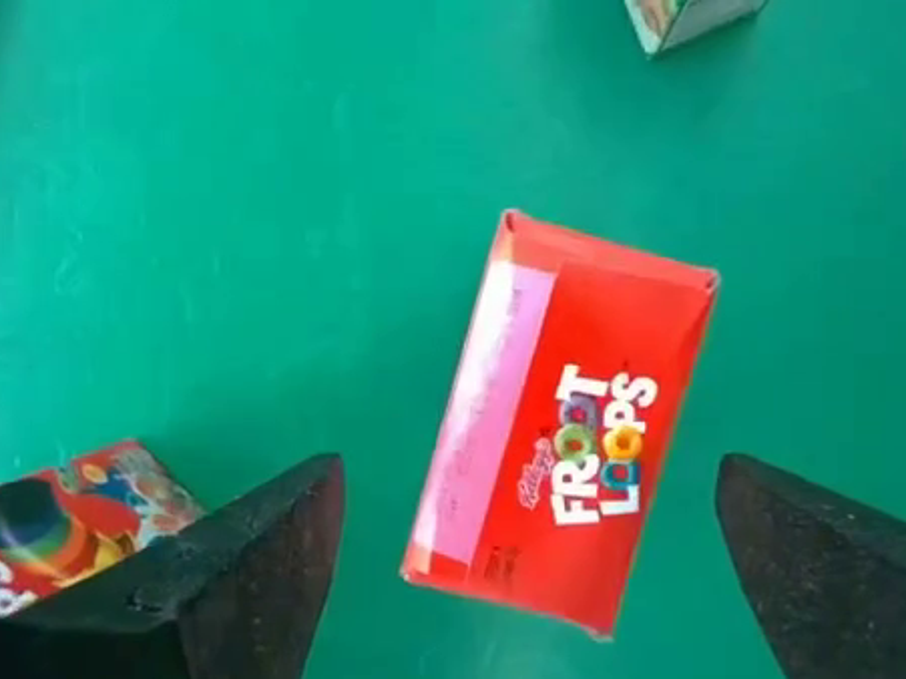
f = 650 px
Judging by the image, how wide do you think the red cereal box at pixel x=591, y=314 is, in millimeters? Return JSON. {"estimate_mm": 42}
Looking at this picture, how long is the red cereal box at pixel x=591, y=314, in millimeters? Return JSON. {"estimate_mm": 70}
How far off is the red cereal box at pixel x=591, y=314 from whoever took this picture, in millimeters? Return JSON. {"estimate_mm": 119}
